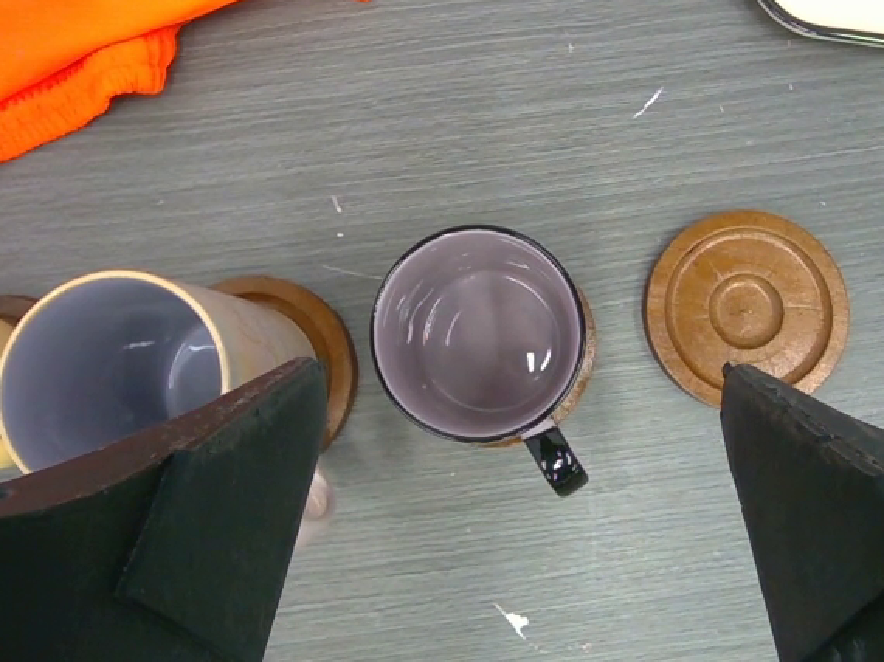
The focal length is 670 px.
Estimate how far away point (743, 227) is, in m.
0.365
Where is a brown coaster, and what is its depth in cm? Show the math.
Position in the image: (745, 286)
Endpoints: (645, 321), (844, 290)
Size in pixels = √((844 − 645)² + (321 − 290)²) = 201 px
Actual size ≈ 10.9 cm
Depth = focal length × actual size ÷ size in pixels = 670 × 10.9 ÷ 201 = 36.3 cm
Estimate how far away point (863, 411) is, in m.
0.362
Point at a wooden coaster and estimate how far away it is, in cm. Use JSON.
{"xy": [289, 293], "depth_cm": 36.1}
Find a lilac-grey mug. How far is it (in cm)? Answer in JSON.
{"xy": [476, 327], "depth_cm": 35.7}
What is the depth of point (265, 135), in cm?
38.2
